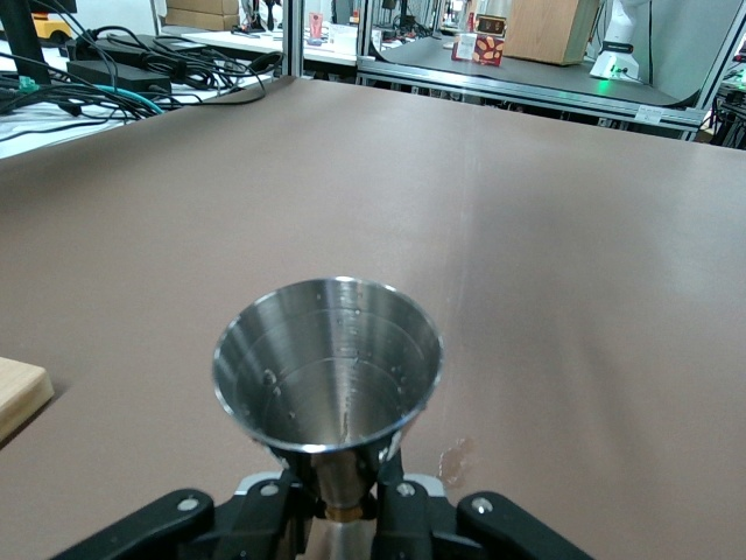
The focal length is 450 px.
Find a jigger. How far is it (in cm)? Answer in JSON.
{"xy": [328, 364], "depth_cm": 13.0}
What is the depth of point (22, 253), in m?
0.333
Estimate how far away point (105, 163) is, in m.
0.505
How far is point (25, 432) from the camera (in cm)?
20.8
